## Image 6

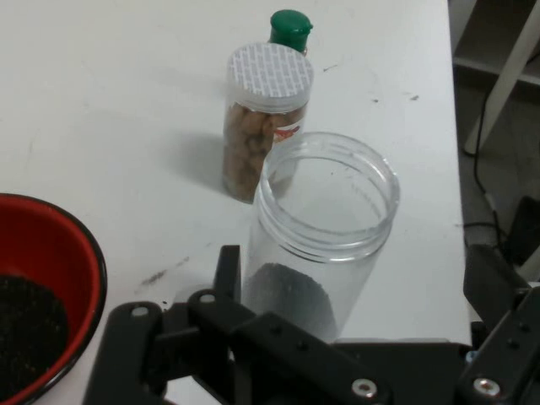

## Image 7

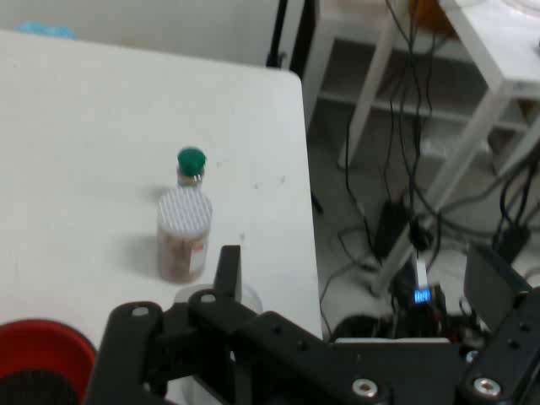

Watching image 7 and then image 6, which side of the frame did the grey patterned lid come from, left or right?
Left.
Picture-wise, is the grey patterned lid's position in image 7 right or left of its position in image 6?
Left.
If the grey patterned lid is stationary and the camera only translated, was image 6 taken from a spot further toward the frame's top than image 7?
No.
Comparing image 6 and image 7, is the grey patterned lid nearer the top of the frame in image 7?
No.
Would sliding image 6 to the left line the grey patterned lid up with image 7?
Yes.
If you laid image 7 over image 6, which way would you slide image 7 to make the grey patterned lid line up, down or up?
Up.
